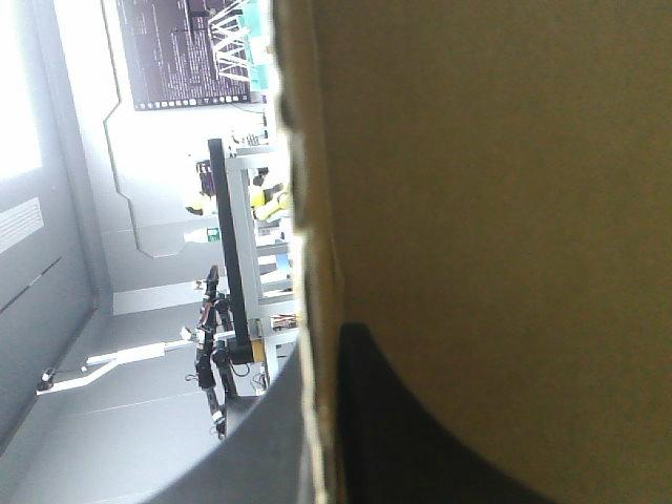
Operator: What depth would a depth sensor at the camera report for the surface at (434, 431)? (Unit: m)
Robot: 0.08 m
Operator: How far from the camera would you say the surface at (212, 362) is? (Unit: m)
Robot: 2.02 m
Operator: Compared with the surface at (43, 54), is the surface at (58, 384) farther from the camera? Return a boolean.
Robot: False
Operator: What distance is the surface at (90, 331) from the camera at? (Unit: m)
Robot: 4.52 m
